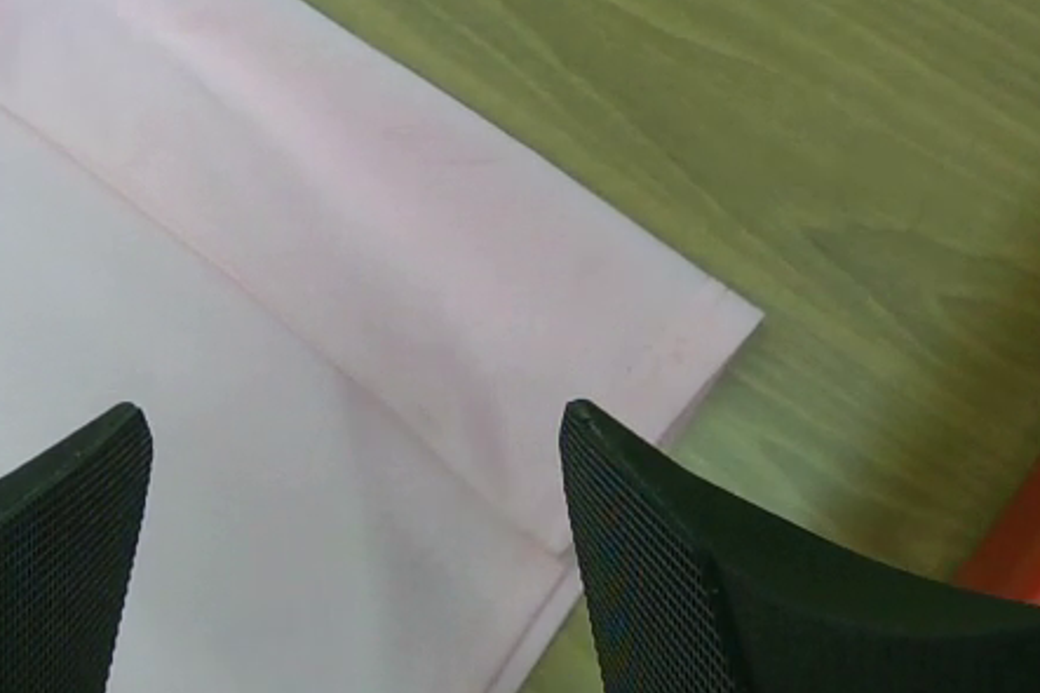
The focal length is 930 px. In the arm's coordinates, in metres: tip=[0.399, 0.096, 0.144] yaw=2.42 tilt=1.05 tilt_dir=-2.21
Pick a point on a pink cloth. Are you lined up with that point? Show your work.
Pink cloth: at (404, 297)
Where the gripper would land if lowered straight down: (430, 443)
Gap right in the image ≈ -0.006 m
Gap up in the image ≈ 0.044 m
Image right, in the arm's axes = (cos(yaw), sin(yaw)) = (cos(2.42), sin(2.42)) = (-0.751, 0.661)
Image up, in the arm's axes = (-sin(yaw), cos(yaw)) = (-0.661, -0.751)
Move = gap right · image right + gap up · image up = -0.006 · (-0.751, 0.661) + 0.044 · (-0.661, -0.751) = (-0.025, -0.037) m
New position = tip + move = (0.399, 0.096) + (-0.025, -0.037) = (0.374, 0.059) m
Distance to move = √((-0.025)² + (-0.037)²) = 0.045 m
Lined up (within 0.02 m)? 0.045 ≥ 0.02, so no
